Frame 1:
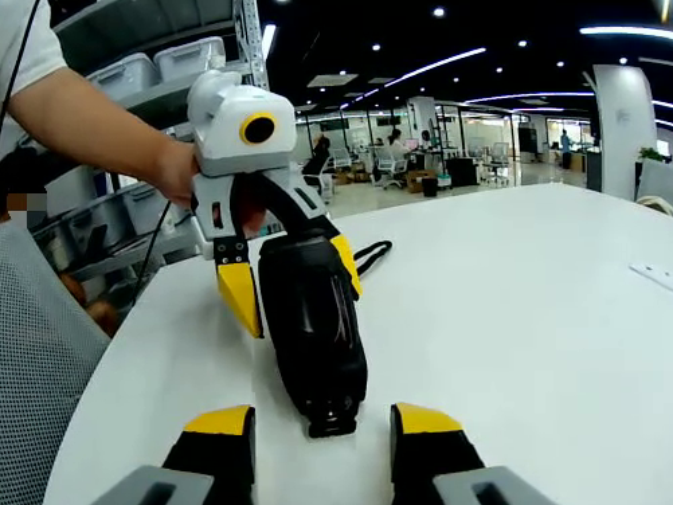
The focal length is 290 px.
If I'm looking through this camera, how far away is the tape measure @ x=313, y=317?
Around 12 centimetres
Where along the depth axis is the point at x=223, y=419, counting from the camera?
Around 8 centimetres
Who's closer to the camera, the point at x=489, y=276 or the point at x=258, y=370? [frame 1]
The point at x=258, y=370
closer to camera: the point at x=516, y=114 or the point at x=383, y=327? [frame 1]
The point at x=383, y=327
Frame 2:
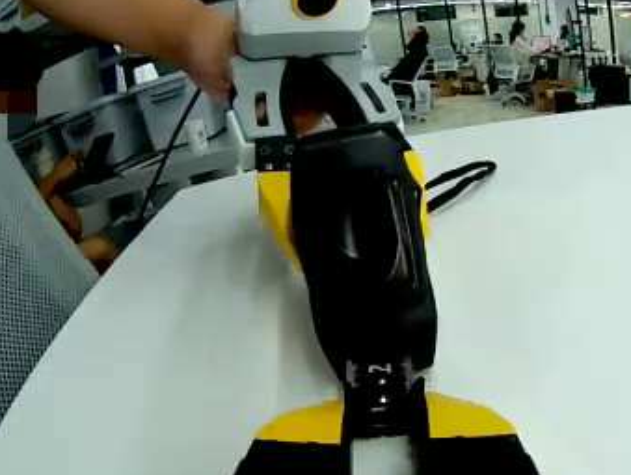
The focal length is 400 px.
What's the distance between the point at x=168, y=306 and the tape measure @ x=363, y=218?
Around 16 centimetres
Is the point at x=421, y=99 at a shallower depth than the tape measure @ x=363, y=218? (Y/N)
N
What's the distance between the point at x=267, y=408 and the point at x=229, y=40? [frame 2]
Around 22 centimetres
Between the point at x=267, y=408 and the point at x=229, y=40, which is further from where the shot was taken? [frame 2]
The point at x=229, y=40
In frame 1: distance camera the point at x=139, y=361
Around 19 centimetres
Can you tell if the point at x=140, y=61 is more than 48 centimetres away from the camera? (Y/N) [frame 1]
Y
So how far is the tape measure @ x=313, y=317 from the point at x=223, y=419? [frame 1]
Around 6 centimetres
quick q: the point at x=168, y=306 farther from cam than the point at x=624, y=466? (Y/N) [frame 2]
Y
